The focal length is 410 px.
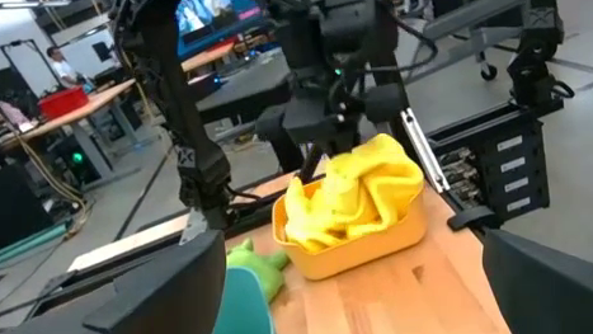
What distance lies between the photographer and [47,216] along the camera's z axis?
402.5cm

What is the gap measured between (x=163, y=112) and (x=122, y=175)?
15.461 ft

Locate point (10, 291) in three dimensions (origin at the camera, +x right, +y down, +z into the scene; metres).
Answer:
(-2.171, 0.949, 3.193)

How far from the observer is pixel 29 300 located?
293.7 cm

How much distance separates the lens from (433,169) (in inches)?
25.41

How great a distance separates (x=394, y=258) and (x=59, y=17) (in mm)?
5685

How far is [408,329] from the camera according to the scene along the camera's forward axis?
425 millimetres

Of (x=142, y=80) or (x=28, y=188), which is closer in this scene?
(x=142, y=80)

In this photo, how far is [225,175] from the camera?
28.73 inches

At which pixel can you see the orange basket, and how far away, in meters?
(353, 249), 0.525 meters

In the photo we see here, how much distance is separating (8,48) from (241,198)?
203.96 inches

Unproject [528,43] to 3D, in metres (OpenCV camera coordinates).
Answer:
(0.389, -0.207, 0.672)

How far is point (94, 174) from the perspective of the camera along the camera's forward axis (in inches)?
199.17

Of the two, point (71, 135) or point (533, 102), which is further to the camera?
point (71, 135)

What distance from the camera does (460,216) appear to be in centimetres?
54.9

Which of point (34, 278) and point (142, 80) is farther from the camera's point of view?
point (34, 278)

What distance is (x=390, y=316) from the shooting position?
45.0 cm

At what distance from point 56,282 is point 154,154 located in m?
4.599
